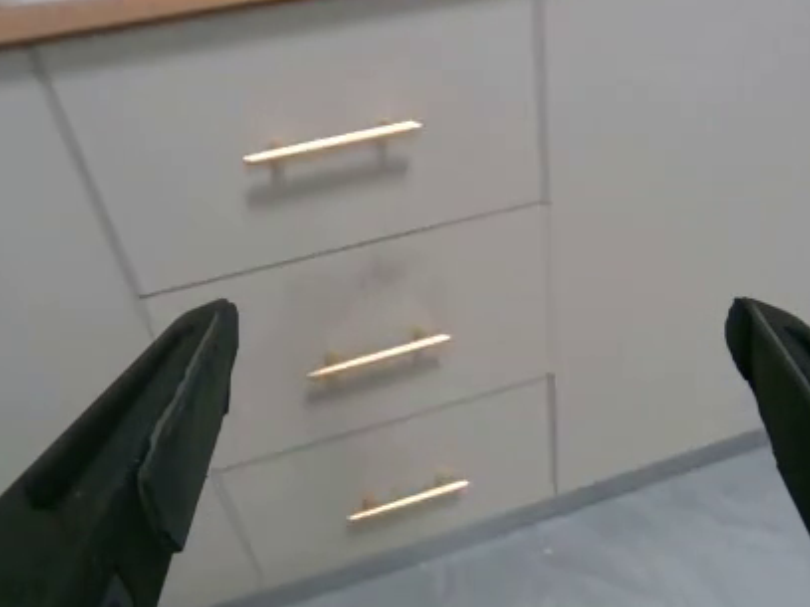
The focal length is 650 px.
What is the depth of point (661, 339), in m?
0.852
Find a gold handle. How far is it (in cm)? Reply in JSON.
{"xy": [373, 134], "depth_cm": 57.6}
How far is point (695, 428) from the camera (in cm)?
98.4
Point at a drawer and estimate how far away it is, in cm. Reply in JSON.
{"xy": [188, 94], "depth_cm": 52.6}
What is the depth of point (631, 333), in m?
0.829
